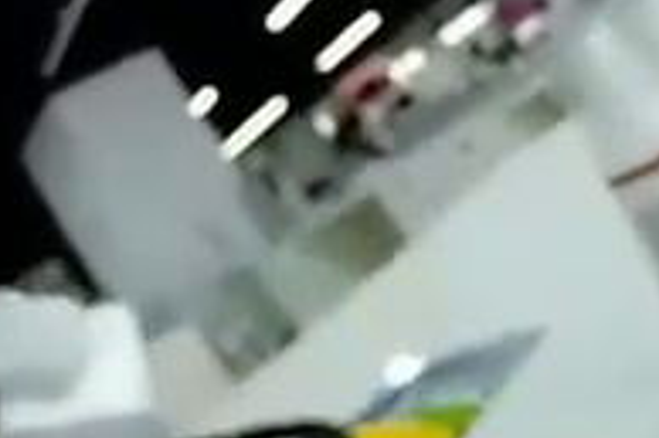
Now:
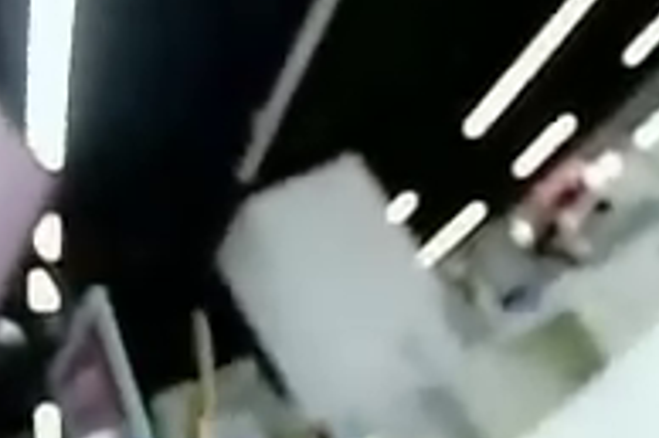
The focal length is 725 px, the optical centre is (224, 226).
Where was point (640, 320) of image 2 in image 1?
[438, 208]
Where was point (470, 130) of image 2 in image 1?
[272, 25]
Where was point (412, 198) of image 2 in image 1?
[213, 93]
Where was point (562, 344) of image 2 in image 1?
[363, 231]
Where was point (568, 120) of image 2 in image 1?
[373, 17]
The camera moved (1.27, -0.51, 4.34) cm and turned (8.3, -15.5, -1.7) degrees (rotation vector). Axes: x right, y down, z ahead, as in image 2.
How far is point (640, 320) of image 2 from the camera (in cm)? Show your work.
Same point in image 1: (438, 208)
Lens distortion: too large to triangulate
Depth ≈ 238.3 cm
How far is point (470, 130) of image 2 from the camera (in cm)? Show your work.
Same point in image 1: (272, 25)
Lens distortion: too large to triangulate
Depth ≈ 479.3 cm
